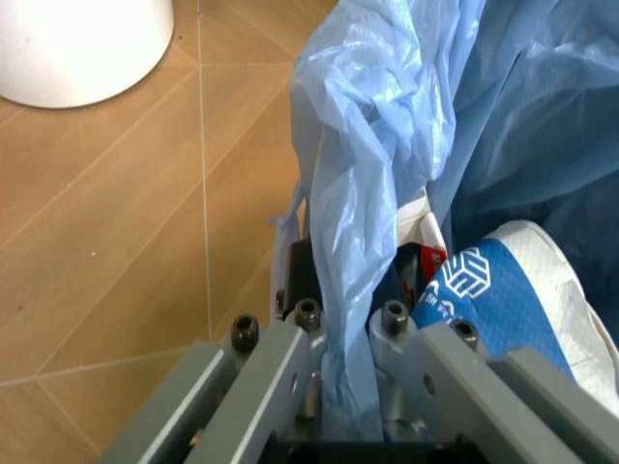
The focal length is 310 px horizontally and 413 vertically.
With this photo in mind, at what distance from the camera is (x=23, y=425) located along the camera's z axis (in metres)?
0.363

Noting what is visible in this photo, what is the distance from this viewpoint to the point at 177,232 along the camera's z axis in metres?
0.477

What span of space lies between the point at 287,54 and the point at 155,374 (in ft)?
1.660

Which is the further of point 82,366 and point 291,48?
point 291,48

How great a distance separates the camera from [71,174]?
48.4 cm

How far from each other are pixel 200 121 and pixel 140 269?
0.223 m

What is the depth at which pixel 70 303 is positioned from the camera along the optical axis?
41.8cm

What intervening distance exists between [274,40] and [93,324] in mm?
518

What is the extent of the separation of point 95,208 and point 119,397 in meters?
0.219

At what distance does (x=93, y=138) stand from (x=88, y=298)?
0.696 feet

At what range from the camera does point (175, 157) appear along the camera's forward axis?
0.523 meters

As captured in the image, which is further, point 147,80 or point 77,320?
point 147,80

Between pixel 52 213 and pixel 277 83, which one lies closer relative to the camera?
pixel 52 213

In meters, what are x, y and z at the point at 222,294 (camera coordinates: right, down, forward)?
(-0.123, 0.065, 0.454)

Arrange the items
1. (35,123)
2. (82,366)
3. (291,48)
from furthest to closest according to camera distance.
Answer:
(291,48) → (35,123) → (82,366)

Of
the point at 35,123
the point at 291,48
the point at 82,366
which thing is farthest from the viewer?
the point at 291,48

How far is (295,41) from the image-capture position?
66.8cm

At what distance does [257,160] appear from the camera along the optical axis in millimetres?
544

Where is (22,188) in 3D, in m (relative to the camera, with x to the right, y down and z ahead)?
(-0.427, -0.053, 0.464)

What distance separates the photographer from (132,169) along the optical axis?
19.77 inches

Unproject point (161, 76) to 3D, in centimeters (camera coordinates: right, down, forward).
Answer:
(-27.4, -22.1, 58.0)

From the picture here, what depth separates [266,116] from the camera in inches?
22.92

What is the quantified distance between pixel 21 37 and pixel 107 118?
4.97 inches
